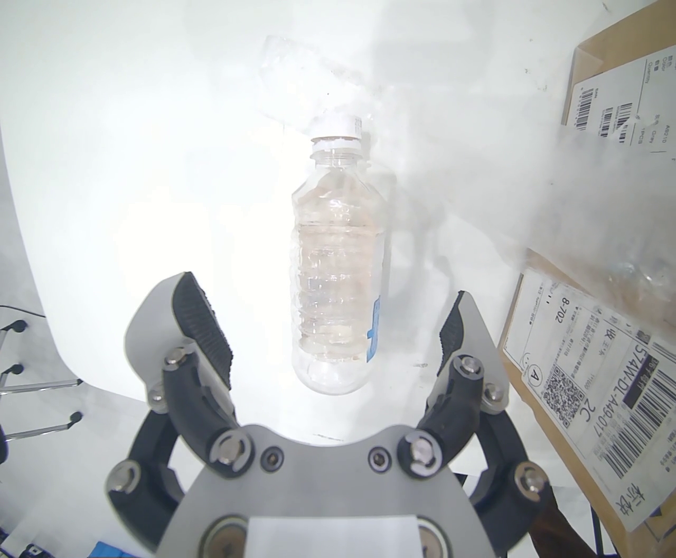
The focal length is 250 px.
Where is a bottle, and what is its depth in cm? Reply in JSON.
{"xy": [339, 233], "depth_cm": 14.2}
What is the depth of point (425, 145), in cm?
17.1
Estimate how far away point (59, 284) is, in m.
0.261
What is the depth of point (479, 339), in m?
0.099
